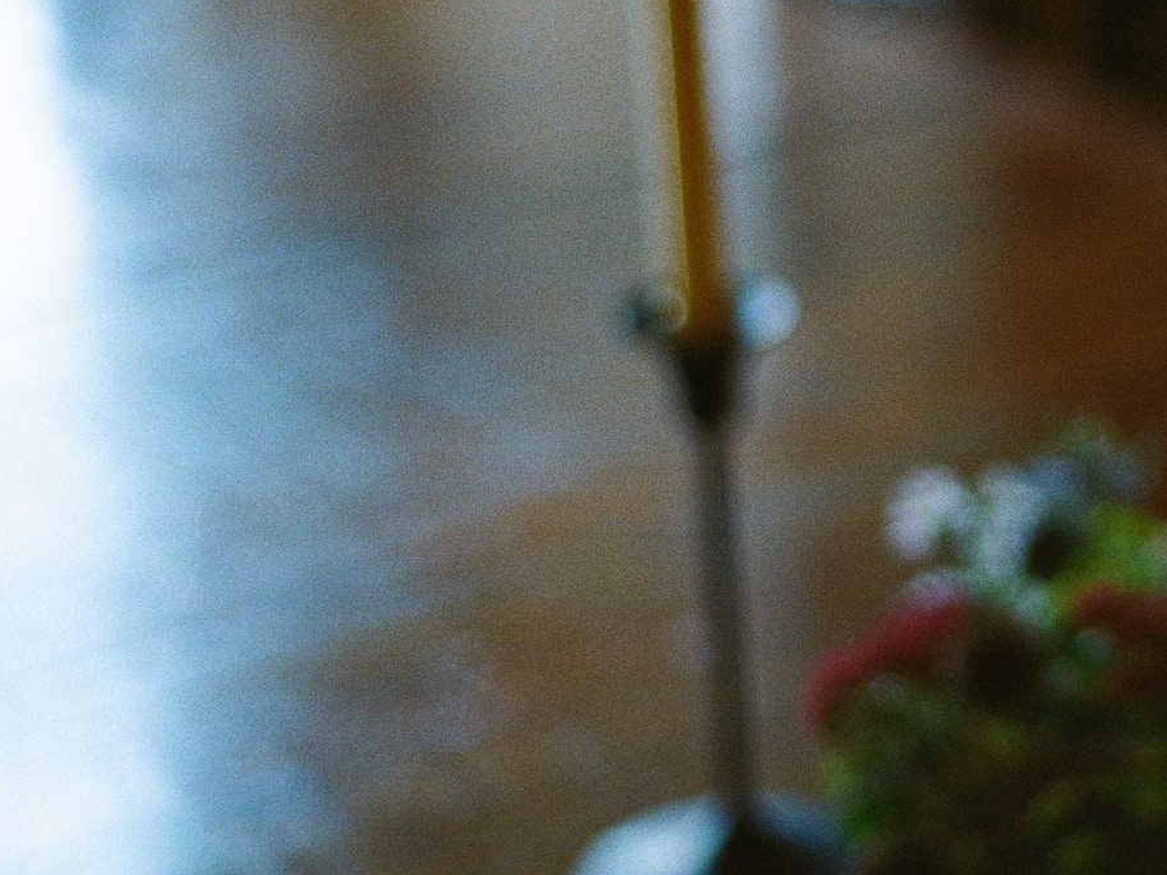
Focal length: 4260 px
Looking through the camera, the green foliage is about 3.9 ft away.
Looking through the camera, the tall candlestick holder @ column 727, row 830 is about 4.8 ft away.
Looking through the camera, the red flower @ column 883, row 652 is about 3.9 ft away.
